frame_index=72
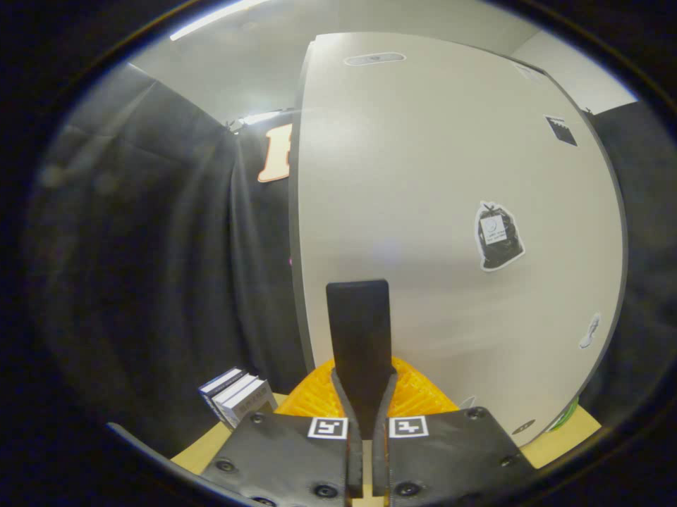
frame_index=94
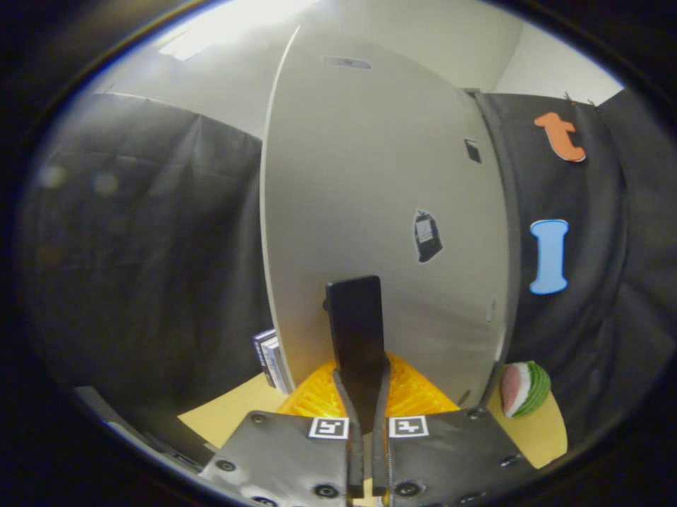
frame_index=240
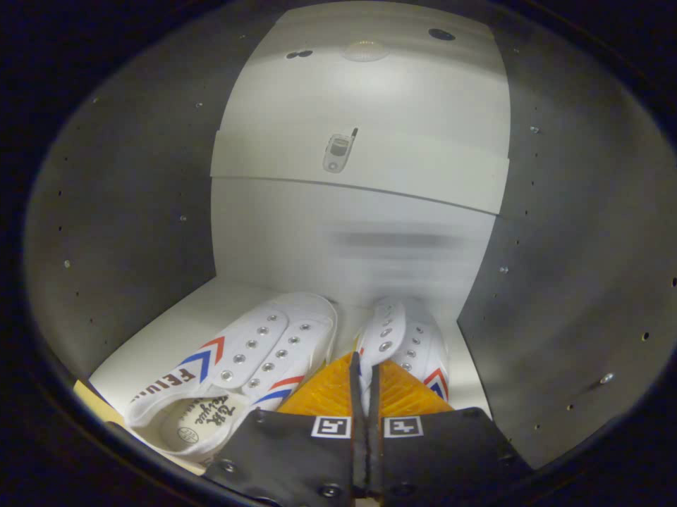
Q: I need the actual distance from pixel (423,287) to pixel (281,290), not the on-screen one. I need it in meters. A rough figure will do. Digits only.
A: 0.18
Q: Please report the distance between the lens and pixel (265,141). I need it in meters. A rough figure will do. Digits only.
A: 0.22
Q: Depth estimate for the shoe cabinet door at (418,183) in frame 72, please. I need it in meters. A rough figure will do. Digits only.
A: 0.15
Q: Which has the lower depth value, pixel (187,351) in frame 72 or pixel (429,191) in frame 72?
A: pixel (429,191) in frame 72
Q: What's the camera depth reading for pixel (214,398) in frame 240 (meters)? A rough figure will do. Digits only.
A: 0.11
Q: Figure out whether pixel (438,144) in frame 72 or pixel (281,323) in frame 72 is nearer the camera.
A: pixel (438,144) in frame 72
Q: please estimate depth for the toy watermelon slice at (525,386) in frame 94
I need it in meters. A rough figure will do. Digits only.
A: 0.39
